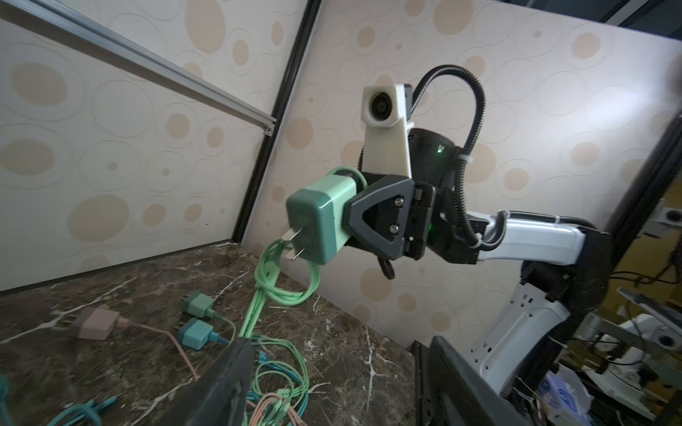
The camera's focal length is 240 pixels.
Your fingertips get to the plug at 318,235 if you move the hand 1.0 centimetres to the left, 1.4 centimetres up and 5.8 centimetres forward.
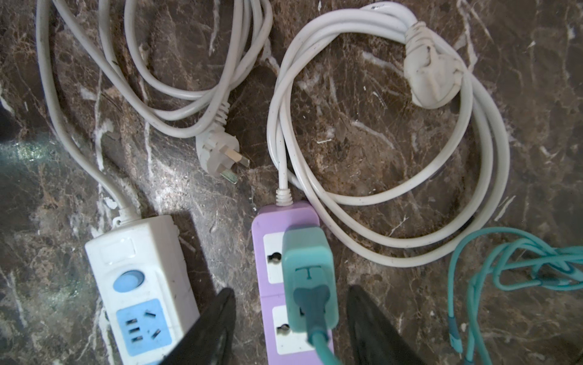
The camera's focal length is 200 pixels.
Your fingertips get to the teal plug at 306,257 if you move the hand 0.9 centimetres to the right, 1.1 centimetres up and 1.2 centimetres forward.
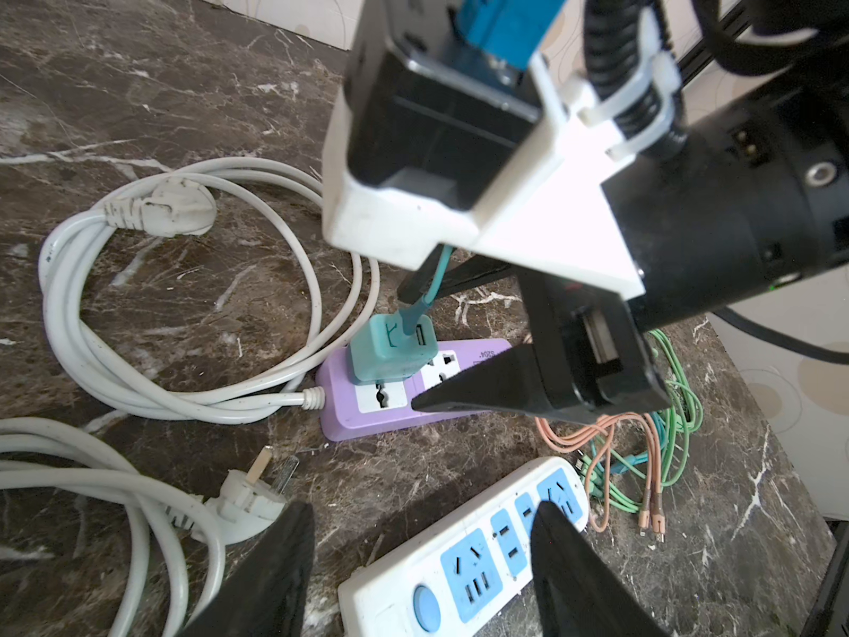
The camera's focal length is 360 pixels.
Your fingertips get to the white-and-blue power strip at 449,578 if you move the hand 1.8 centimetres to the right, 12.5 centimetres down and 5.7 centimetres forward.
